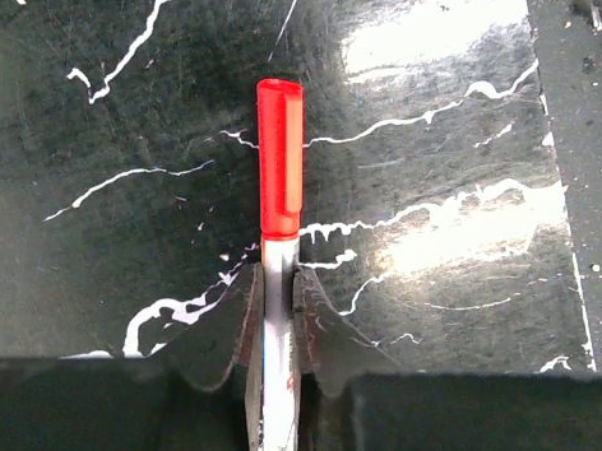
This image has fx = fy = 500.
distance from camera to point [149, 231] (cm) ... 14.8
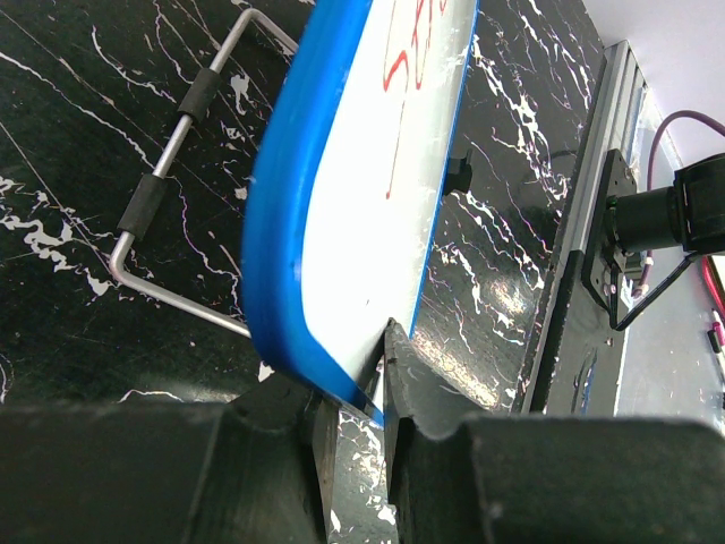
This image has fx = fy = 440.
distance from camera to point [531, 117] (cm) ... 41.6
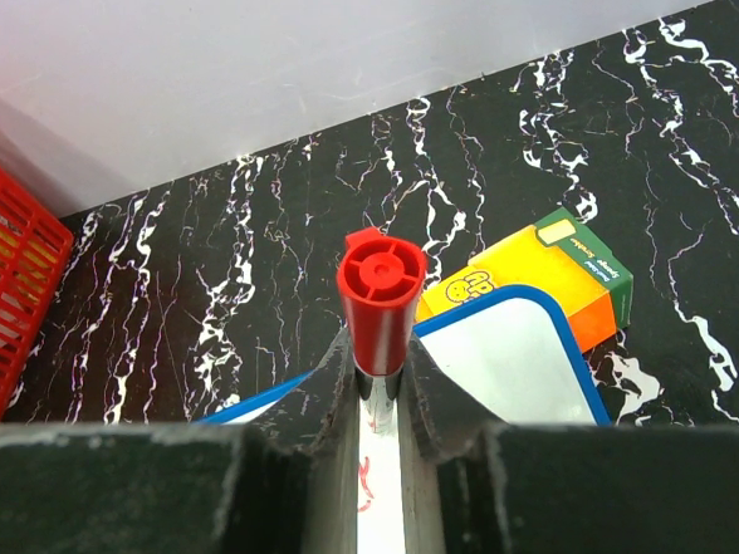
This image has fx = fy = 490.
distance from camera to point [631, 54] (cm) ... 46.5
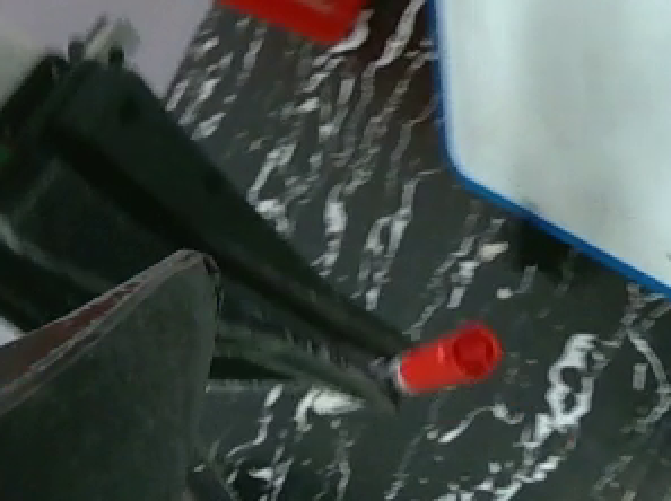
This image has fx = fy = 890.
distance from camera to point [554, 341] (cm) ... 40.9
